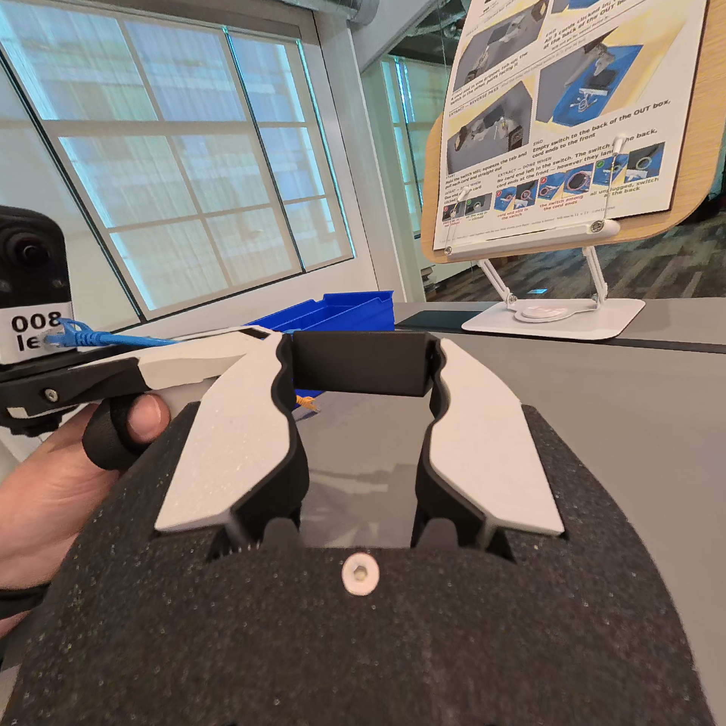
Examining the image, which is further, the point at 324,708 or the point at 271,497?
the point at 271,497

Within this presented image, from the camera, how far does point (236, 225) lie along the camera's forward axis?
2827 mm

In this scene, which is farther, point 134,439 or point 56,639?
point 134,439

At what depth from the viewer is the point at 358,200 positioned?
137.57 inches

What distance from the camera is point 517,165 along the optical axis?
40.1 centimetres

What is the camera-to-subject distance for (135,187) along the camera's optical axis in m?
2.338

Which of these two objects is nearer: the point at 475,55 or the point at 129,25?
the point at 475,55

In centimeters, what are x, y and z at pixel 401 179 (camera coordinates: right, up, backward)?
(42.6, 205.3, -341.3)

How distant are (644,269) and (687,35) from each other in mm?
3564

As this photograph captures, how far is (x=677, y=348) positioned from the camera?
33.0cm

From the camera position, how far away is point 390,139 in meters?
3.267

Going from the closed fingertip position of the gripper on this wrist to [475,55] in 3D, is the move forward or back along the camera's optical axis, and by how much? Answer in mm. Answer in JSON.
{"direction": "forward", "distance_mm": 305}

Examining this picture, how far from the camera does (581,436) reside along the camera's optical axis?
0.825 feet

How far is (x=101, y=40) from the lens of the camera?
2.118m

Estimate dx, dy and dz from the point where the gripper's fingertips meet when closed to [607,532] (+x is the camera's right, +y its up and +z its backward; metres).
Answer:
(0.048, -0.043, 0.084)

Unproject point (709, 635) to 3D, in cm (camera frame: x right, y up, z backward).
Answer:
(15.0, -11.8, -13.2)

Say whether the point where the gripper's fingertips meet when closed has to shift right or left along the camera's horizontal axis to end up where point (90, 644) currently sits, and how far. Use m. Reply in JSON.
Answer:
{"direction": "left", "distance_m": 0.039}

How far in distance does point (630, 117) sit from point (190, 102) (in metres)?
3.330

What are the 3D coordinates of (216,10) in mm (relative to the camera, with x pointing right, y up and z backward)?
(-1176, 2828, -2446)

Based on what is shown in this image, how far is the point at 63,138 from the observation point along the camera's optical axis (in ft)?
6.775

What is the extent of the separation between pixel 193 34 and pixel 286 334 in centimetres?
373.7

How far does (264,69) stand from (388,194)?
1.583 metres

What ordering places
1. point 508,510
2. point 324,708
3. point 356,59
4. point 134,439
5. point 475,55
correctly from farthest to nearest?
point 356,59
point 475,55
point 134,439
point 508,510
point 324,708

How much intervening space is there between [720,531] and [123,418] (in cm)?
31.0

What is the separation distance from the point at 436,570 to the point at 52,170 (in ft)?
10.485

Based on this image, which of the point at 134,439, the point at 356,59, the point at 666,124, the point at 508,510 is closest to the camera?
the point at 508,510

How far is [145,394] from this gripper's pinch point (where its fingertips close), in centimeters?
10.2
